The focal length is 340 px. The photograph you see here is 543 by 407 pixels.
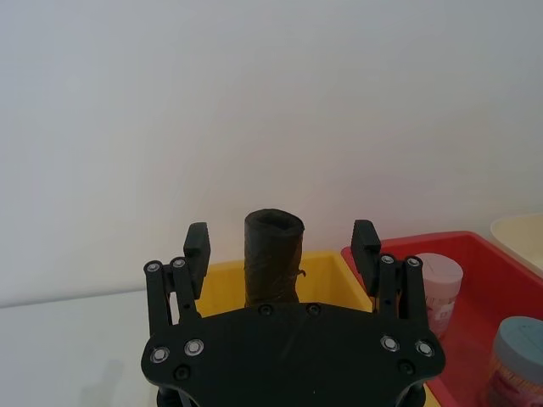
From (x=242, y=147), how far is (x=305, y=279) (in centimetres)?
17.4

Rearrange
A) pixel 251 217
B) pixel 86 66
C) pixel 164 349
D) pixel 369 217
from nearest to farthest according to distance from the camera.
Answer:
pixel 164 349 → pixel 251 217 → pixel 86 66 → pixel 369 217

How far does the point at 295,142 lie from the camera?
40.0 centimetres

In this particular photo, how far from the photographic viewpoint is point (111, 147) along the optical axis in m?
0.371

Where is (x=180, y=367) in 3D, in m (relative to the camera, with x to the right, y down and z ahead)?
(-0.028, 0.051, 0.103)

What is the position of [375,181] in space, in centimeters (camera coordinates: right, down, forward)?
(13.9, -3.1, 44.3)

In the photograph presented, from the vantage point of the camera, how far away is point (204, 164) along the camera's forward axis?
1.299ft

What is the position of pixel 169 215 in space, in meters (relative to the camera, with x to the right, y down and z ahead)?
(-0.128, 0.014, 0.422)

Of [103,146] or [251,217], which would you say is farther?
[103,146]

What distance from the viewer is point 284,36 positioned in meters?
0.357

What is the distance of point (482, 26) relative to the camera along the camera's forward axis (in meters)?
0.393

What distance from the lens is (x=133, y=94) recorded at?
35.1cm

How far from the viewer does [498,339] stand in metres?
0.269

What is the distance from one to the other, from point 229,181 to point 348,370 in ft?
1.082

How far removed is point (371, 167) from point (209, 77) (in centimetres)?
22.8

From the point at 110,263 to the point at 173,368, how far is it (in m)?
0.390

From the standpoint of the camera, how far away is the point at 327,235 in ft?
1.532

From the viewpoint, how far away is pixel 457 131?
1.456ft

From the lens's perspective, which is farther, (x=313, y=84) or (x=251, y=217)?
(x=313, y=84)

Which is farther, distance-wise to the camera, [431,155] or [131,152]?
[431,155]

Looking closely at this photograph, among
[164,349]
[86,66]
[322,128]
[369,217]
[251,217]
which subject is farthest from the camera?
[369,217]

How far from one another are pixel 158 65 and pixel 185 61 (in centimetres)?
2.8

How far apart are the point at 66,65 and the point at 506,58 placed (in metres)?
0.511
